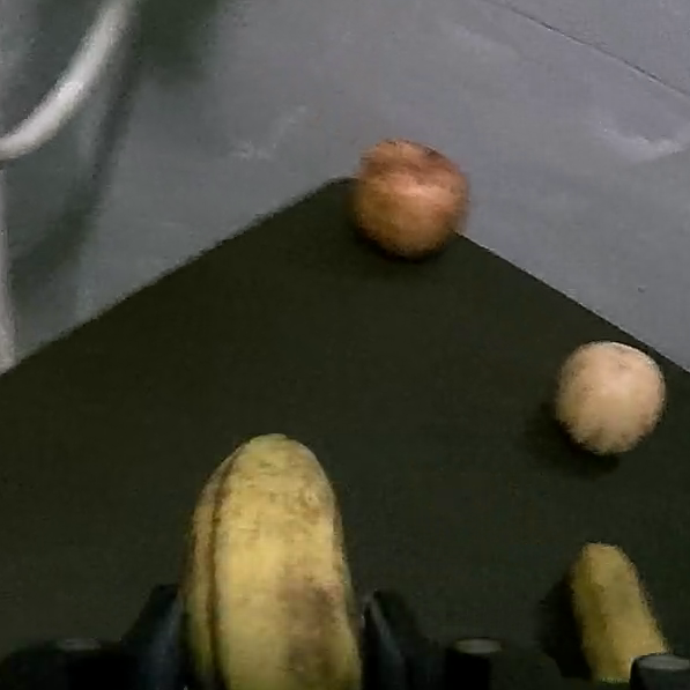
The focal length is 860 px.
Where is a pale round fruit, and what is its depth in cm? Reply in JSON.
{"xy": [610, 397], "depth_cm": 36.1}
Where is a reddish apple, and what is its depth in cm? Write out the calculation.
Pixel: (408, 198)
Endpoints: (354, 176), (463, 225)
Apparent size = √((463 - 354)² + (225 - 176)²) = 120 px
Physical size ≈ 6.4 cm
Distance = focal length × physical size / apparent size = 860 × 6.4 / 120 = 45.9 cm
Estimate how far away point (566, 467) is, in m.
0.38
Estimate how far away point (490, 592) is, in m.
0.33
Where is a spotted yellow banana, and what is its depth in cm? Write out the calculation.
Pixel: (269, 620)
Endpoints: (194, 664), (360, 630)
Apparent size = √((360 - 194)² + (664 - 630)²) = 169 px
Physical size ≈ 2.9 cm
Distance = focal length × physical size / apparent size = 860 × 2.9 / 169 = 14.8 cm
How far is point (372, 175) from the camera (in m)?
0.44
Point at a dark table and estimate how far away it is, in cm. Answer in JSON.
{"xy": [61, 527], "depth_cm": 31.8}
